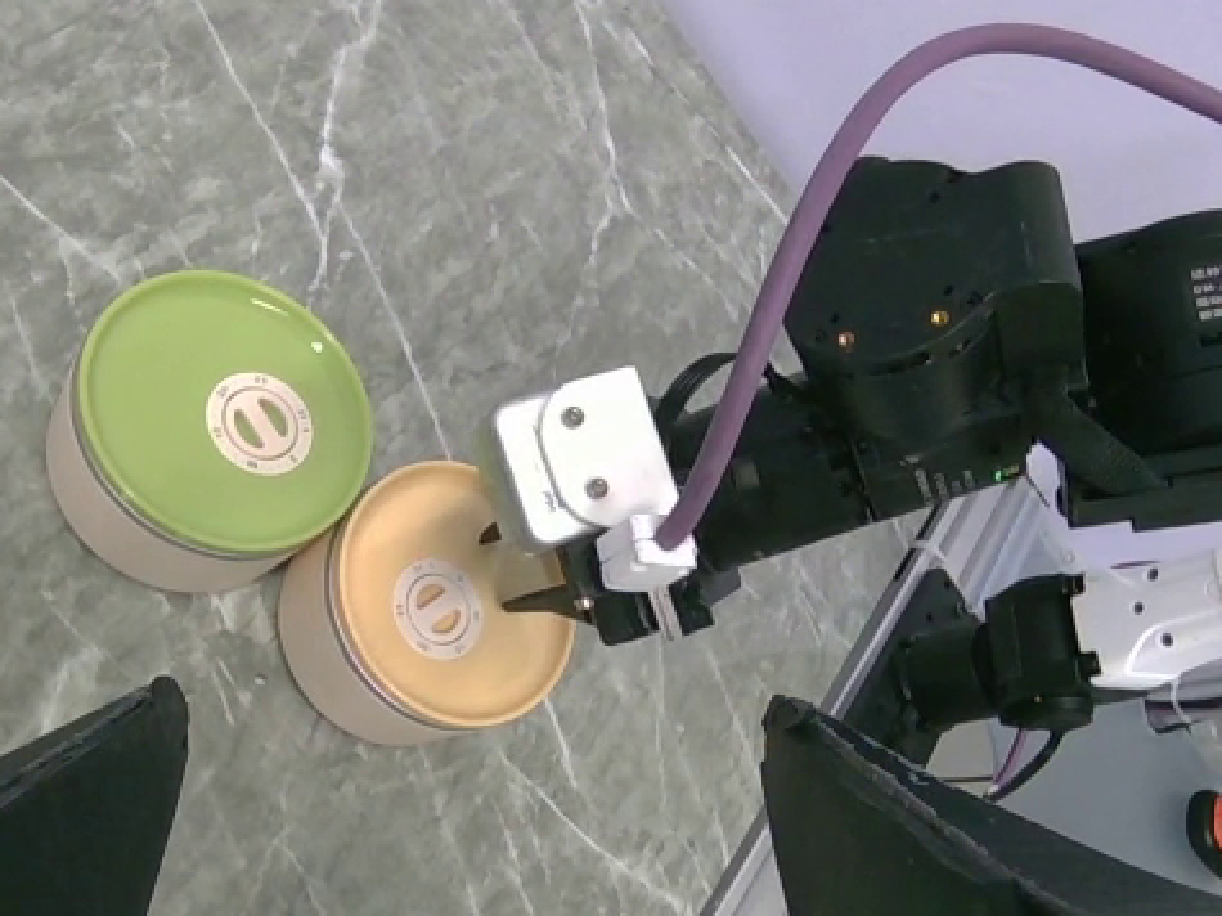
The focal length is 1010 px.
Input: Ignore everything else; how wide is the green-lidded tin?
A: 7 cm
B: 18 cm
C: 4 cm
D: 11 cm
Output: D
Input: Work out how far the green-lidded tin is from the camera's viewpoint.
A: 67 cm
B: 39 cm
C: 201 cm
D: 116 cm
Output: B
